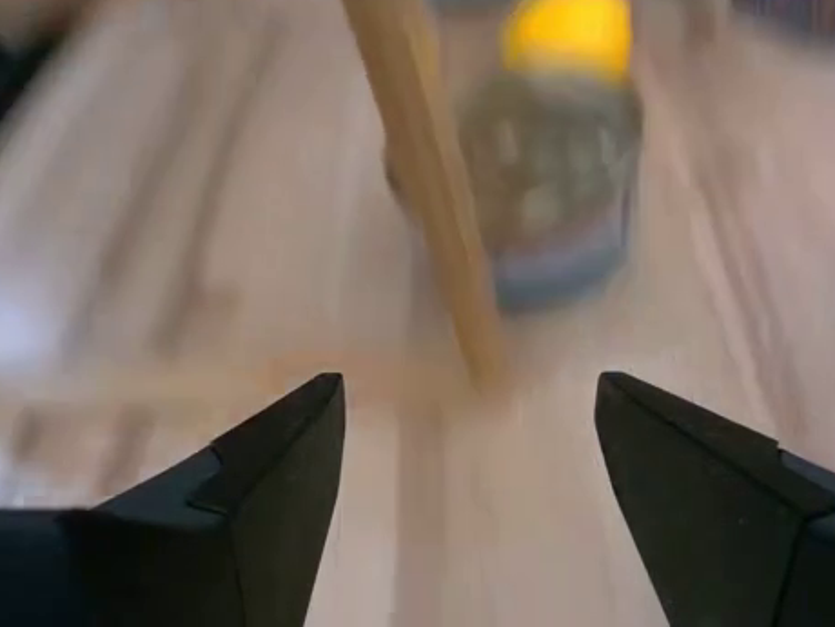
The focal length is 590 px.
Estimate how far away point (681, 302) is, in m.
0.20
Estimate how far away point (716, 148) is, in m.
0.24
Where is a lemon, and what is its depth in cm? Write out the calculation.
Pixel: (569, 24)
Edges: (505, 28), (630, 28)
Size in the image = 630 − 505 = 125 px
True size ≈ 5.5 cm
Depth = focal length × true size ÷ size in the image = 590 × 5.5 ÷ 125 = 26.0 cm
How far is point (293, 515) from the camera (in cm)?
7.9
